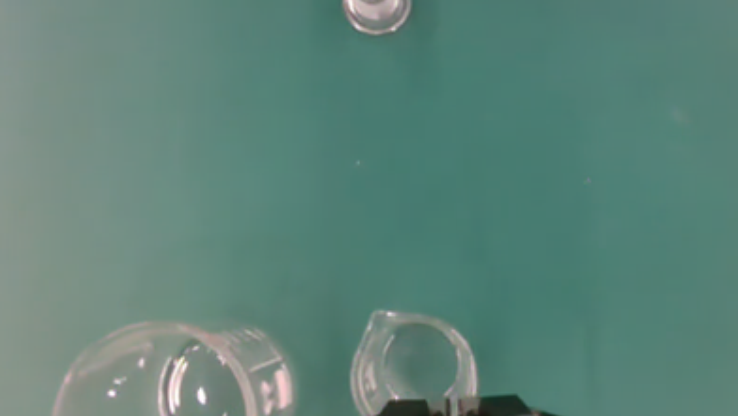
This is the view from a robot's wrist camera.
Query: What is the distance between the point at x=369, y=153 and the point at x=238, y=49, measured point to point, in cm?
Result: About 9.7 cm.
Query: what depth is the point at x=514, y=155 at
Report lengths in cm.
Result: About 47.3 cm.
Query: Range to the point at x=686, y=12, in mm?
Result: About 468 mm.
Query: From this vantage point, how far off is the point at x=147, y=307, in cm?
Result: About 48.9 cm.
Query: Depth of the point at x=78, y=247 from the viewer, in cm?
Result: About 49.7 cm.
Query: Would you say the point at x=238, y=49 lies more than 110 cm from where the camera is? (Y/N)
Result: N.
